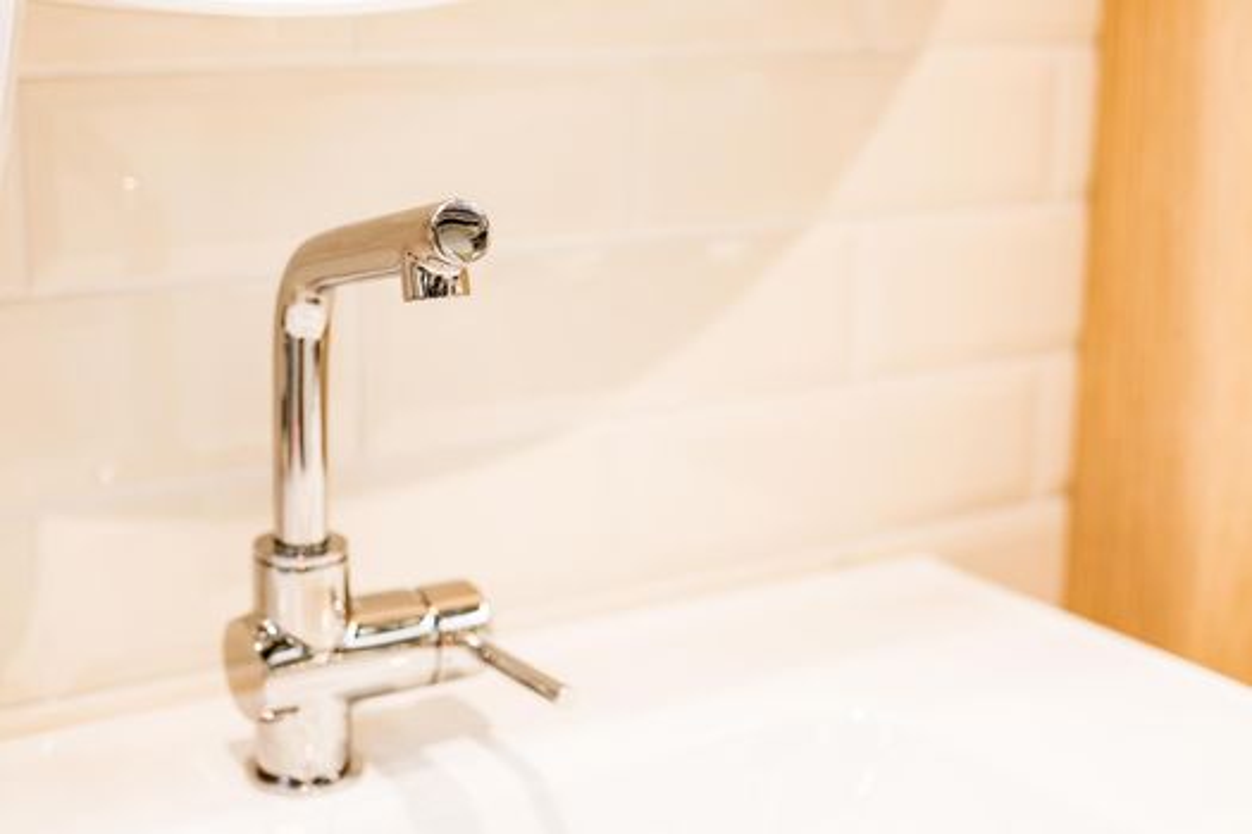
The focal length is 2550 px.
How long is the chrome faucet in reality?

25.7 cm

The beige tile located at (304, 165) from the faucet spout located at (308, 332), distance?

12.2 cm

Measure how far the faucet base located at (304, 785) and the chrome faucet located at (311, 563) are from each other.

10.6 cm

